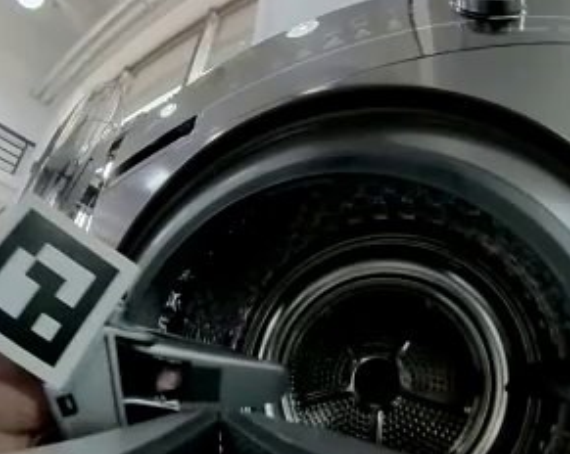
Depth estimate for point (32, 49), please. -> roughly 323.7 cm
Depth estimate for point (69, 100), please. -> roughly 372.2 cm
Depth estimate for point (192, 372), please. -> roughly 13.0 cm
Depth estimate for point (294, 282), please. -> roughly 64.7 cm
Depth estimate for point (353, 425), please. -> roughly 51.1 cm
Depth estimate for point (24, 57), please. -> roughly 320.3 cm
